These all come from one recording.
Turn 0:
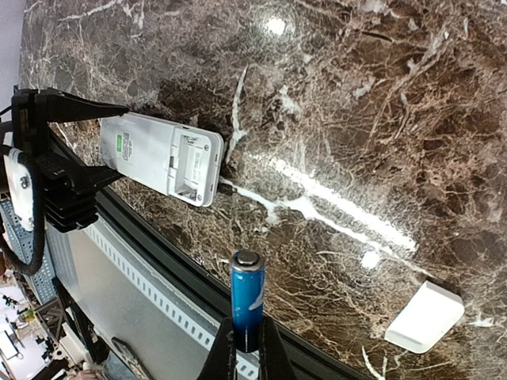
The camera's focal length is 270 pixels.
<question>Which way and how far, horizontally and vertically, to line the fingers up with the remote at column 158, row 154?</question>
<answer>Needs 2.7 in to the left and 1.0 in up to point at the remote at column 158, row 154.</answer>
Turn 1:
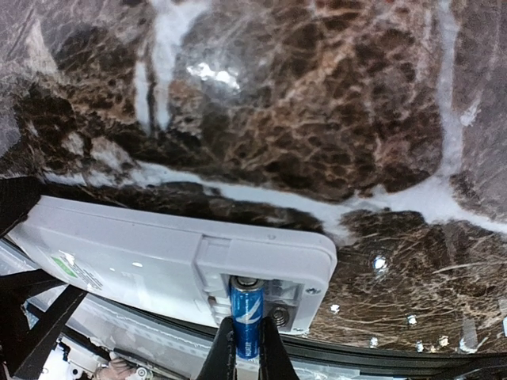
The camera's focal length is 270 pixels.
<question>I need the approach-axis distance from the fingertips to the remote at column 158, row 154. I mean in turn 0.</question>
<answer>The remote at column 158, row 154: 5.1 in.</answer>
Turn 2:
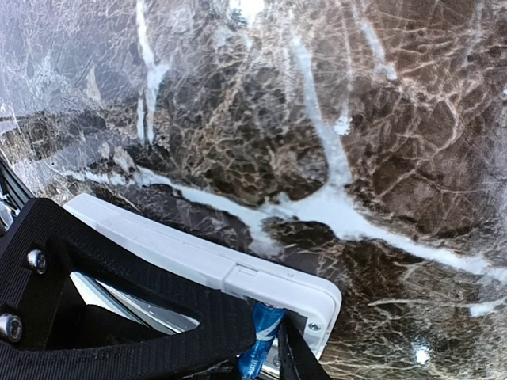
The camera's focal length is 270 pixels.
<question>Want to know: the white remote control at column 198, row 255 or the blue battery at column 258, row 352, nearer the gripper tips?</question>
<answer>I'd say the blue battery.</answer>
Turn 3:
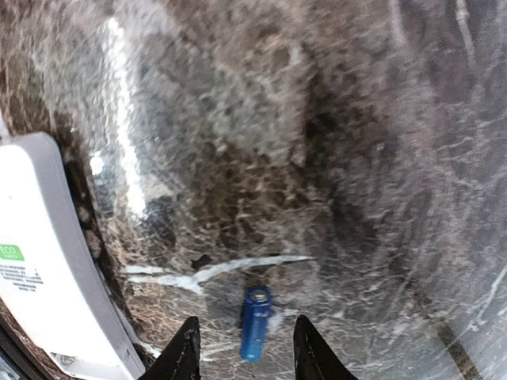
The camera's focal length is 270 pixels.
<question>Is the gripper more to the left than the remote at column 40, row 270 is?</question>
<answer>no</answer>
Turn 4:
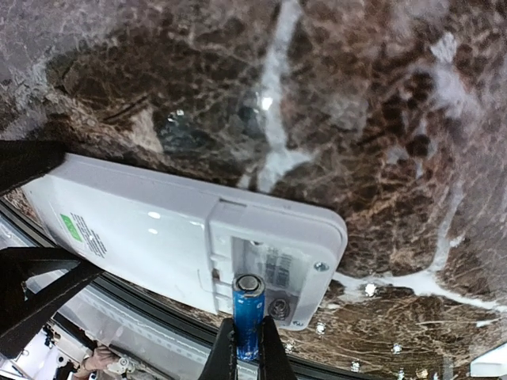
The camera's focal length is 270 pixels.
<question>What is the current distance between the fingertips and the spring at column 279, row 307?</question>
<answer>0.6 in, roughly.</answer>
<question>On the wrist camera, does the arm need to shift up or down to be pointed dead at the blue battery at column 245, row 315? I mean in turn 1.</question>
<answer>In the picture, up.</answer>
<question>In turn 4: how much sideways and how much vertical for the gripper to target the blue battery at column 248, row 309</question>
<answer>Shift it 0.0 in to the right and 0.8 in up.</answer>
